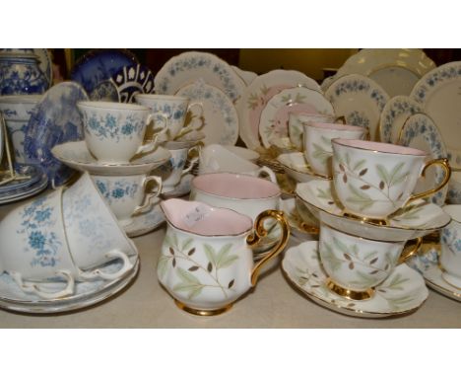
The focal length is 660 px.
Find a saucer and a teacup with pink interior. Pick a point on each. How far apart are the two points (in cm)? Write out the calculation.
Saucer: at (396, 227), depth ≈ 59.6 cm
Teacup with pink interior: at (379, 177), depth ≈ 61.0 cm
Offset in the image plane ≈ 4.7 cm
Depth offset = 61.0 - 59.6 = 1.4 cm
Straight-line distance = √(offset in the image plane² + depth offset²) = √(4.7² + 1.4²) = 4.9 cm
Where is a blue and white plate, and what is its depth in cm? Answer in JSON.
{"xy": [54, 128], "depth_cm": 79.3}
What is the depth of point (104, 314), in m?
0.622
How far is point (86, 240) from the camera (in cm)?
61.9
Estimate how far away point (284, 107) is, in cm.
99.5
